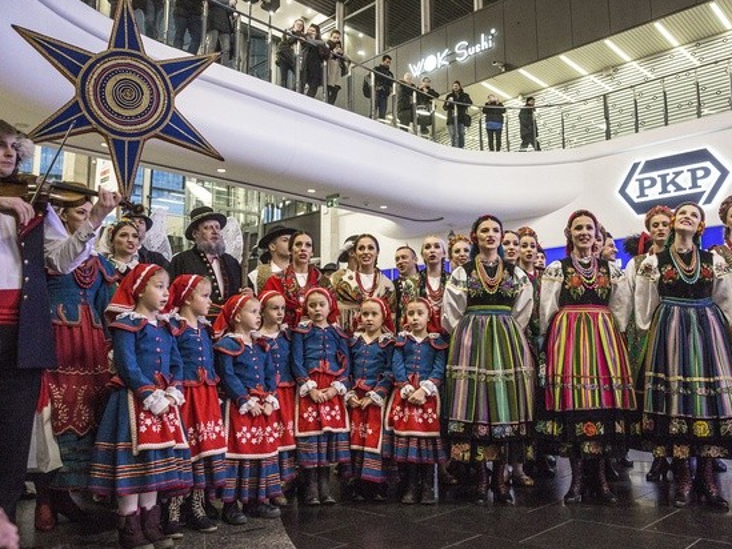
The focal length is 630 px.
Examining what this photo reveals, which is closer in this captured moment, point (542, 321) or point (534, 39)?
point (542, 321)

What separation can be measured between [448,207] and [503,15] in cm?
529

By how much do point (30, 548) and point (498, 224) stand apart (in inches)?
114

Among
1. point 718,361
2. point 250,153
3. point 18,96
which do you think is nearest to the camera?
point 718,361

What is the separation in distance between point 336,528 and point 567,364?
60.7 inches

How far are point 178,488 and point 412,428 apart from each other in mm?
1386

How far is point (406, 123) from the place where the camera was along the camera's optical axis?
10.8m

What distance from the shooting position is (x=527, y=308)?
12.9 ft

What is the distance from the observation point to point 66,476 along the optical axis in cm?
296

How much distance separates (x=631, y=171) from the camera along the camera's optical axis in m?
10.5

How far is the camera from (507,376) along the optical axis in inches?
142

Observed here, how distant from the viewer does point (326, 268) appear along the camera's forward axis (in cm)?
696

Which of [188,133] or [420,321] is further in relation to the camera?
[420,321]

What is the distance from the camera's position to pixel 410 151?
34.1 feet

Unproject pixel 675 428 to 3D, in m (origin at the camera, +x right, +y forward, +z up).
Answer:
(1.67, 3.36, -0.83)

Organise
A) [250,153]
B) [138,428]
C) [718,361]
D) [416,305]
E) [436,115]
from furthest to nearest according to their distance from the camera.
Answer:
[436,115], [250,153], [416,305], [718,361], [138,428]

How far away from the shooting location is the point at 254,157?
8.61 metres

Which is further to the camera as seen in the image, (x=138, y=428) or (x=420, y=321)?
(x=420, y=321)

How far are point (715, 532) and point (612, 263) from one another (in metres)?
1.61

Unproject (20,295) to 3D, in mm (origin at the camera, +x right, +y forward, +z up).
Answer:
(-1329, 2499, -79)

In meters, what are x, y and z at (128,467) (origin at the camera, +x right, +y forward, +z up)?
(-1.02, 2.77, -0.83)

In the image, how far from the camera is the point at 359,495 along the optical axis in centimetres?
386

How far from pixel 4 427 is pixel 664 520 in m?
2.97
